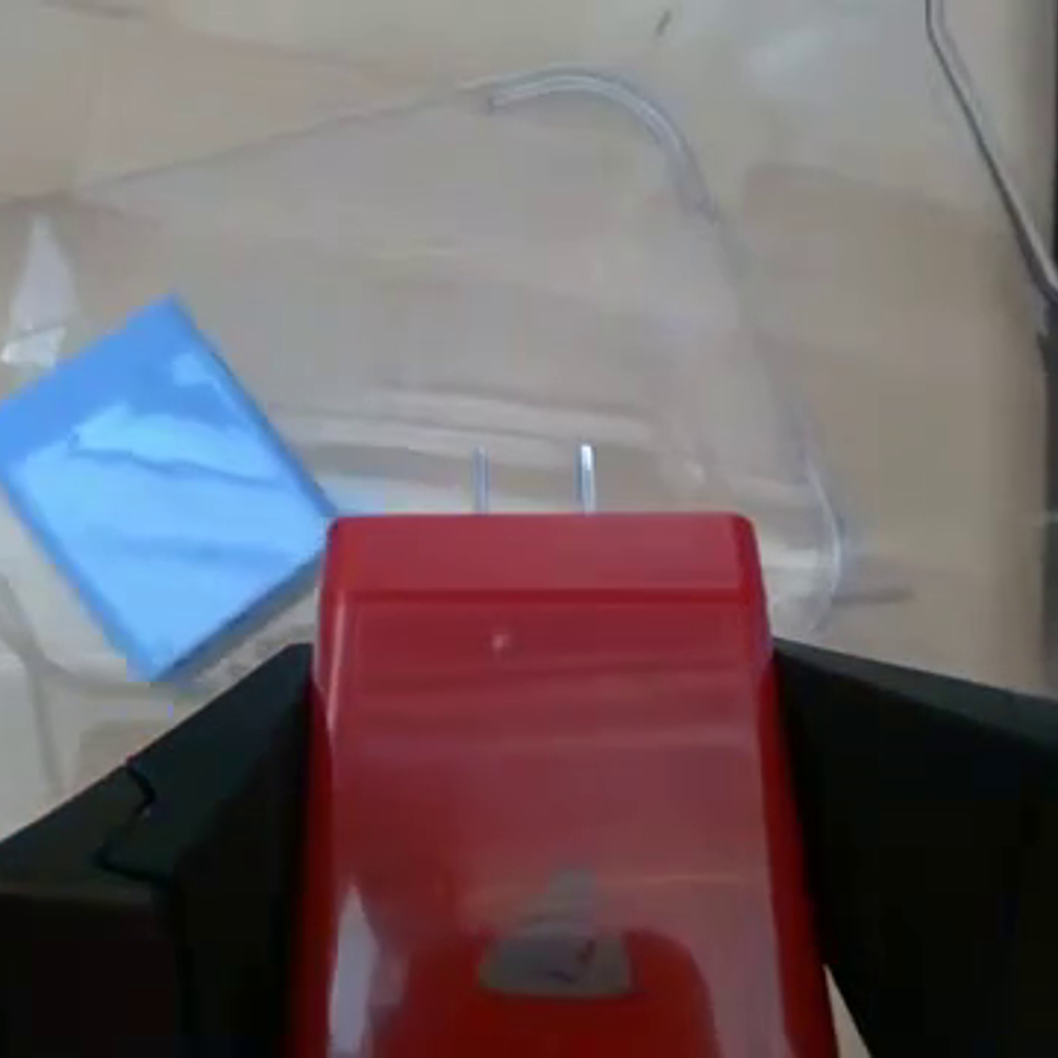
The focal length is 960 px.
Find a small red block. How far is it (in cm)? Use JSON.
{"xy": [539, 780], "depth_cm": 8.3}
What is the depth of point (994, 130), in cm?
24.3
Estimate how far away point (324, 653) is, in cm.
9.1
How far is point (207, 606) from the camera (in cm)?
16.6
